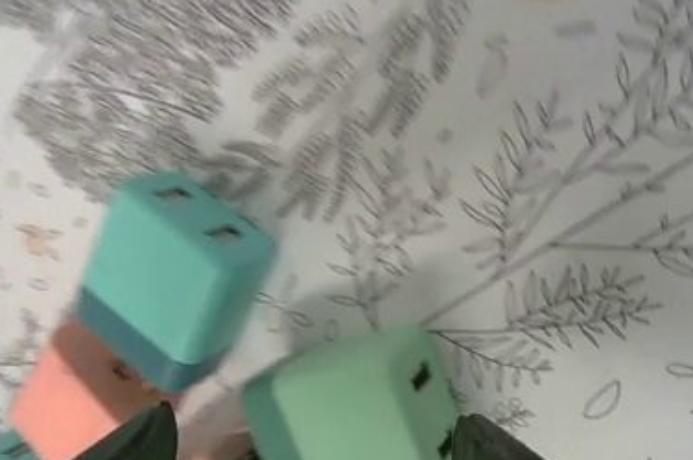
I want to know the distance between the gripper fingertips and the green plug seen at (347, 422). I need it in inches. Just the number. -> 0.8
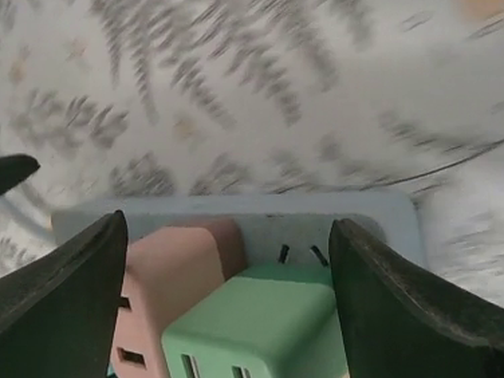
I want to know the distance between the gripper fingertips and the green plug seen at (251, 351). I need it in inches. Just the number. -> 1.4
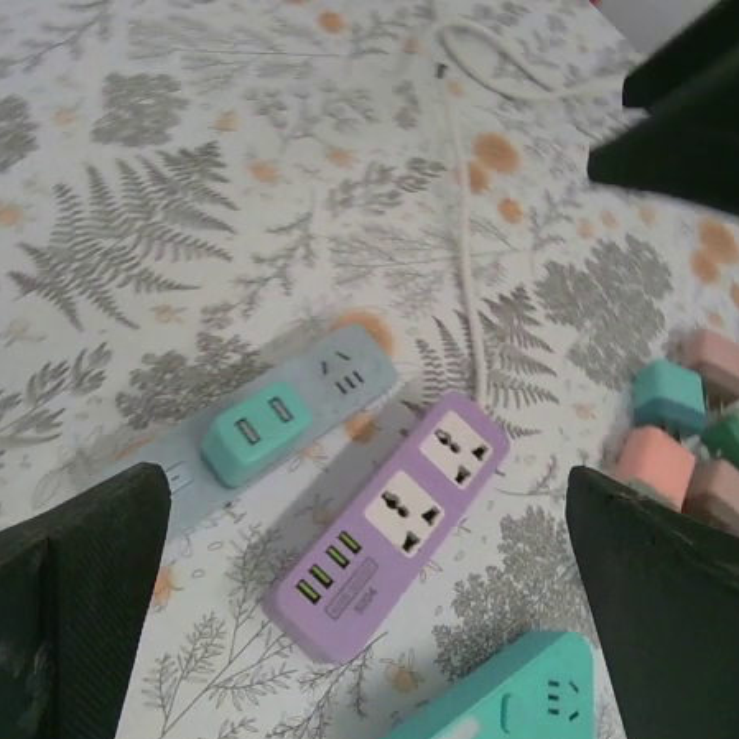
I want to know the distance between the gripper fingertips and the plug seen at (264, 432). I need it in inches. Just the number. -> 5.3
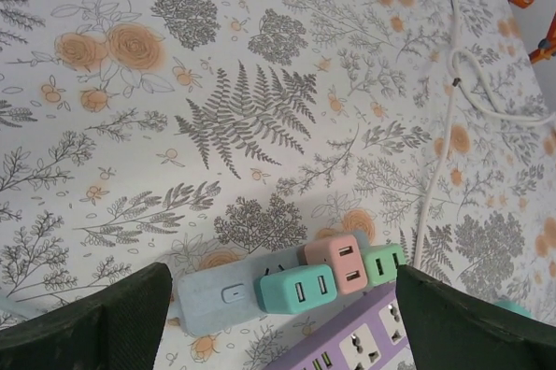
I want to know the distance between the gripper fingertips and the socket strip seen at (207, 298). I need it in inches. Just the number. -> 4.7
